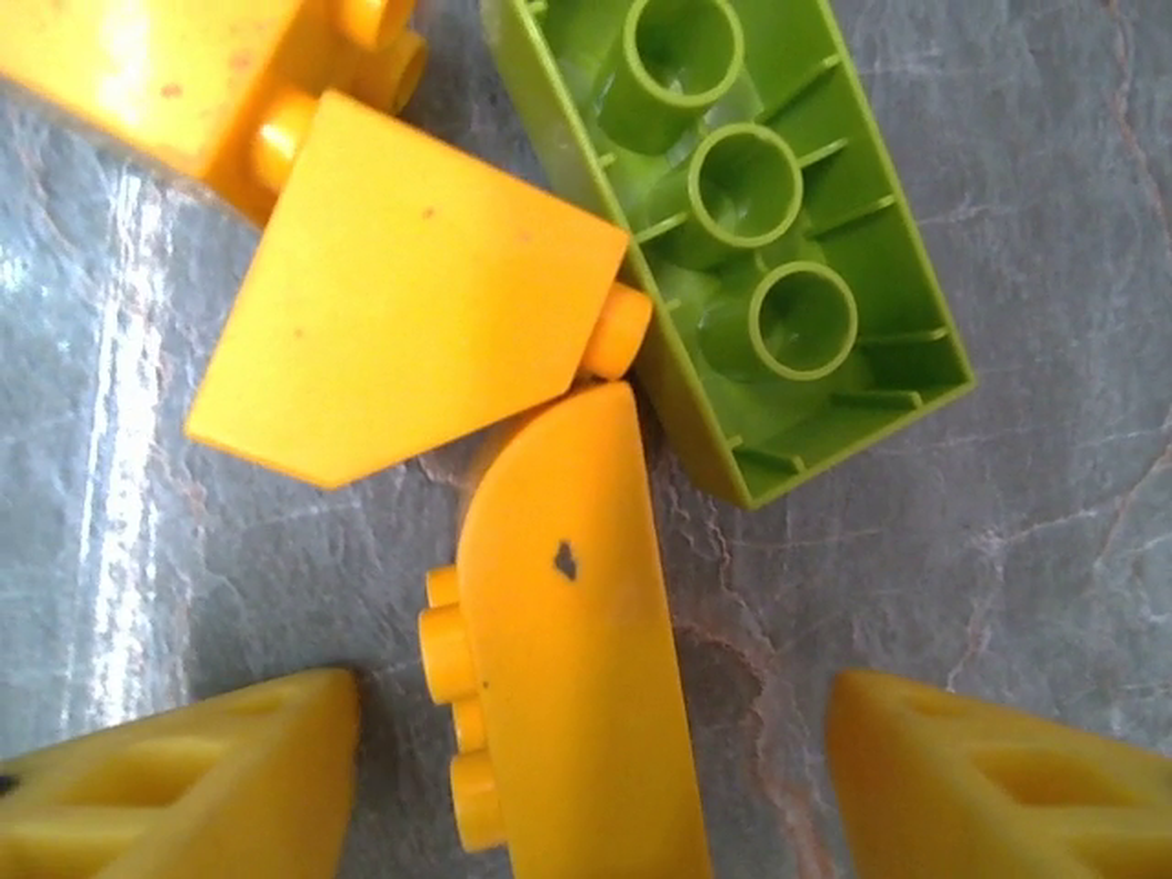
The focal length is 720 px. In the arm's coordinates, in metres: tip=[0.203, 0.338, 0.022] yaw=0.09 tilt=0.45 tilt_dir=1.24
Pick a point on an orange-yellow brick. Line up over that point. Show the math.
Orange-yellow brick: pixel (568, 641)
Where the gripper would land: (596, 703)
Error right in the image ~ -0.008 m
Error up in the image ~ 0.017 m
Image right, in the arm's axes = (cos(yaw), sin(yaw)) = (cos(0.09), sin(0.09)) = (0.996, 0.090)
Image up, in the arm's axes = (-sin(yaw), cos(yaw)) = (-0.090, 0.996)
Move = error right * image right + error up * image up = -0.008 * (0.996, 0.090) + 0.017 * (-0.090, 0.996) = (-0.009, 0.016) m
Target = tip + move = (0.203, 0.338) + (-0.009, 0.016) = (0.194, 0.354) m
Length of the move = sqrt((-0.009)**2 + 0.016**2) = 0.018 m
Lined up before moving (within 0.02 m)? 0.018 < 0.02, so yes
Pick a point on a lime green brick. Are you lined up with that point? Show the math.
Lime green brick: pixel (751, 220)
Where the gripper would land: (596, 703)
Error right in the image ~ 0.018 m
Error up in the image ~ 0.061 m
Image right, in the arm's axes = (cos(yaw), sin(yaw)) = (cos(0.09), sin(0.09)) = (0.996, 0.090)
Image up, in the arm's axes = (-sin(yaw), cos(yaw)) = (-0.090, 0.996)
Move = error right * image right + error up * image up = 0.018 * (0.996, 0.090) + 0.061 * (-0.090, 0.996) = (0.012, 0.062) m
Target = tip + move = (0.203, 0.338) + (0.012, 0.062) = (0.215, 0.400) m
Length of the move = sqrt(0.012**2 + 0.062**2) = 0.063 m
Lined up (within 0.02 m)? 0.063 >= 0.02, so no
